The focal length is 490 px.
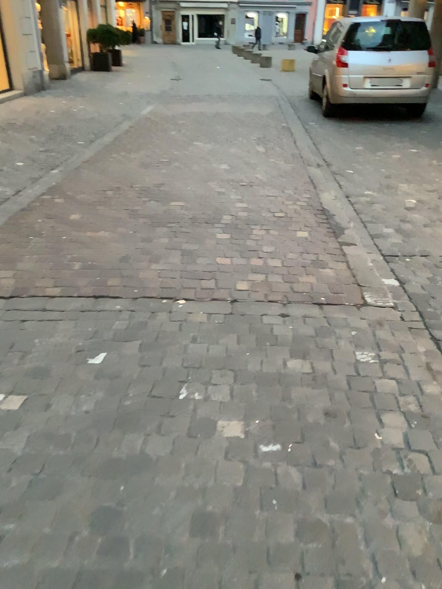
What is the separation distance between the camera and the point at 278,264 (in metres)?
3.19

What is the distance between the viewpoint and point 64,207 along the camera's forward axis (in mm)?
4383

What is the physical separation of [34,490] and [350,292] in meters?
1.98

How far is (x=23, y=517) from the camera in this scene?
147cm

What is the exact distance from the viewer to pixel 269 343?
7.72 ft

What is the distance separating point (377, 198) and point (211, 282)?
7.93 ft

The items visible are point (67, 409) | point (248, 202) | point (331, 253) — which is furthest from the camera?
point (248, 202)

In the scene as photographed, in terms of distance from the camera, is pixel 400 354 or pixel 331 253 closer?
pixel 400 354

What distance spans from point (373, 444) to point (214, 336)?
92 cm

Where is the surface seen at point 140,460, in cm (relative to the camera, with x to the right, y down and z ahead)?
(-27, 59, 167)

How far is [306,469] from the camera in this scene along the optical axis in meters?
1.64

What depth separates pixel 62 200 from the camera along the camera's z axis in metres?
4.60

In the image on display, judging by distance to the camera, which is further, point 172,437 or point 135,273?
point 135,273

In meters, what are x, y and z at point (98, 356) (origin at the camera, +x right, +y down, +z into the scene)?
(-0.55, 0.31, 2.22)

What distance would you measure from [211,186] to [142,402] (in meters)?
3.22

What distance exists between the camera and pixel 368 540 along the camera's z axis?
1417 mm

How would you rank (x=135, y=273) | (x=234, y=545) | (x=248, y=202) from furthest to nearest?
(x=248, y=202), (x=135, y=273), (x=234, y=545)

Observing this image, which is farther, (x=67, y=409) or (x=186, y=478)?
(x=67, y=409)

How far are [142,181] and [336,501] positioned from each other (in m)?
4.03

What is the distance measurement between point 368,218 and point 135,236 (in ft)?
6.31

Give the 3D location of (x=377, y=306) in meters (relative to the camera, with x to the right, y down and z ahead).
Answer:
(0.88, 0.10, 2.72)

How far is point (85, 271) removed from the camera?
10.1 ft

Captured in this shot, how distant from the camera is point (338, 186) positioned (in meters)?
4.91
